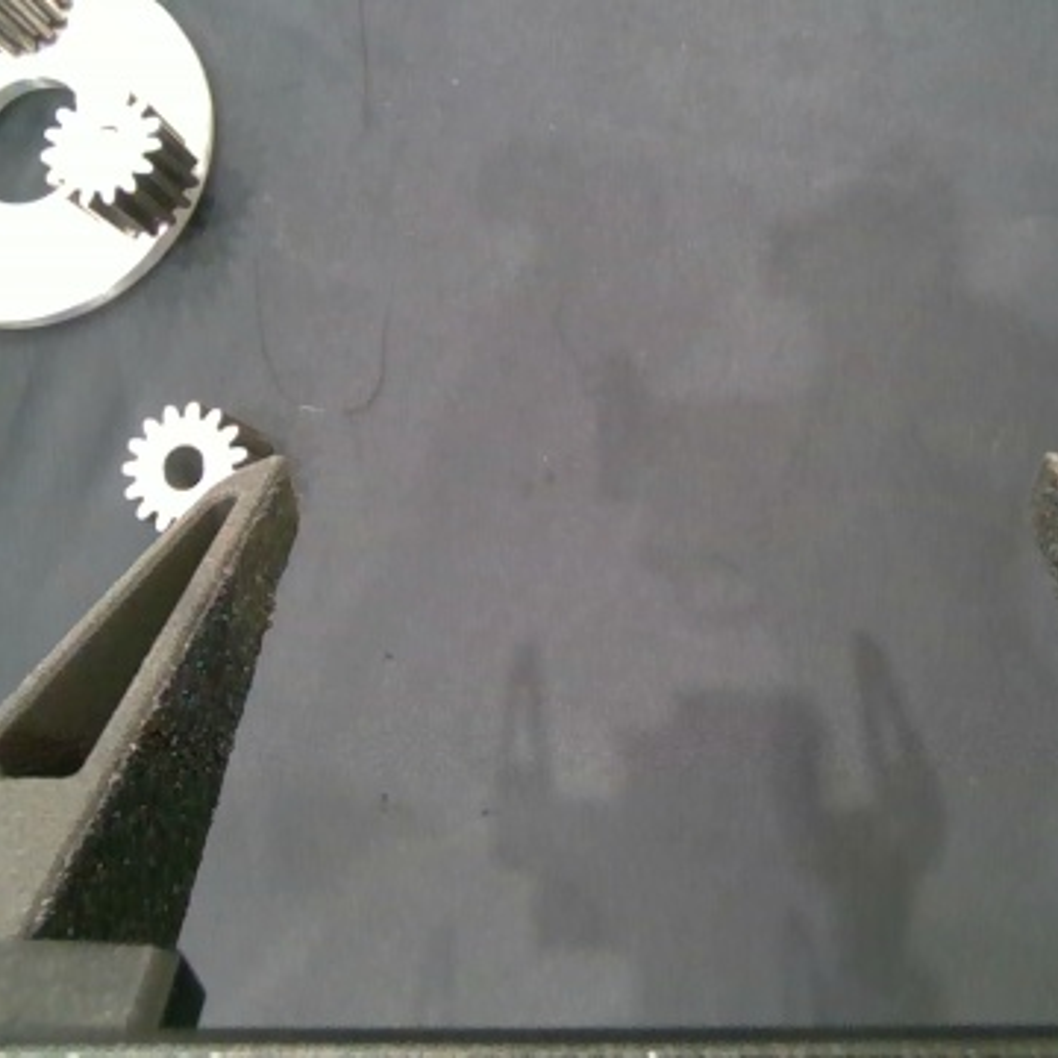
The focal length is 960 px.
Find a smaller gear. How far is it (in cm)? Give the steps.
Pixel: (186, 451)
Edges: (127, 499), (221, 420)
Size in pixels = sqrt((221 - 127)^2 + (499 - 420)^2) = 123 px
Physical size ≈ 3.9 cm
Depth = focal length * physical size / size in pixels = 960 * 3.9 / 123 = 30.4 cm
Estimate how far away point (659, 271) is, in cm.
31.4
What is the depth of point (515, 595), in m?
0.30
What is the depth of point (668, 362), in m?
0.31
